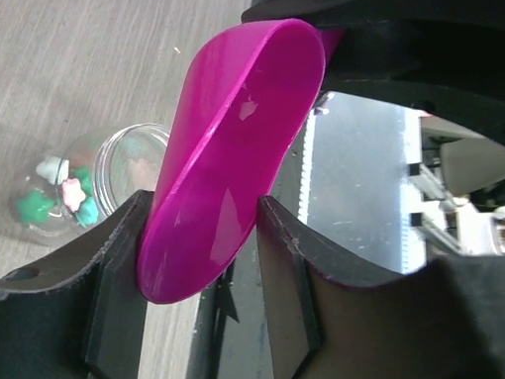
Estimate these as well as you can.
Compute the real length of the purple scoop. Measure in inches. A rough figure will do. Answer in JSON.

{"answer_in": 4}

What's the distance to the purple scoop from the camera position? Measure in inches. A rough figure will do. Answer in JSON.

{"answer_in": 7}

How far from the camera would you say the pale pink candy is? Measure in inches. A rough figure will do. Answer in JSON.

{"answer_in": 11}

